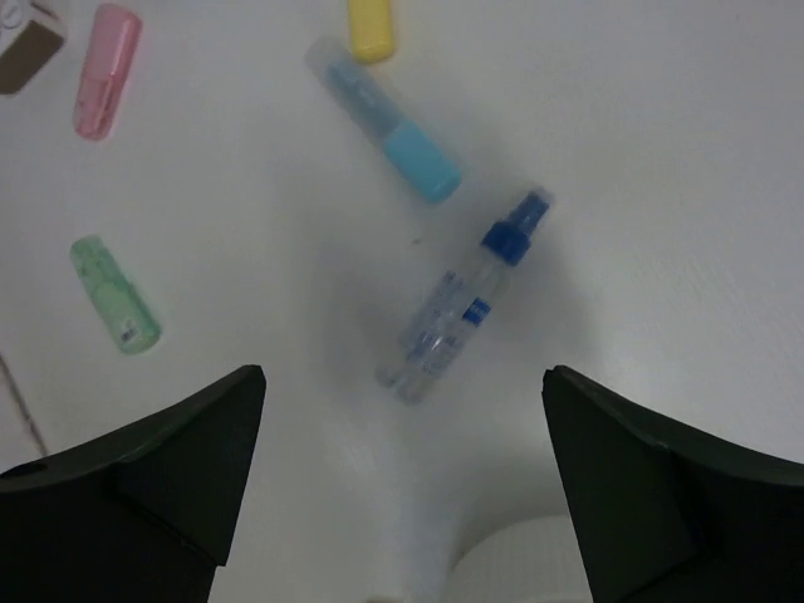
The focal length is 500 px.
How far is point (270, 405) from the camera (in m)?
0.31
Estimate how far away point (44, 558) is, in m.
0.06
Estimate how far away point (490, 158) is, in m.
0.28
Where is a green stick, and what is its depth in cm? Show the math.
Position in the image: (116, 295)
Opposite edges: (81, 237), (146, 350)
Span in pixels = √((146 - 81)² + (350 - 237)²) = 130 px
Physical span ≈ 9.0 cm
Depth = focal length × physical span / span in pixels = 500 × 9.0 / 130 = 34.6 cm
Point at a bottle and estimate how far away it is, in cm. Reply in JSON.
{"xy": [465, 308], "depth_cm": 28.0}
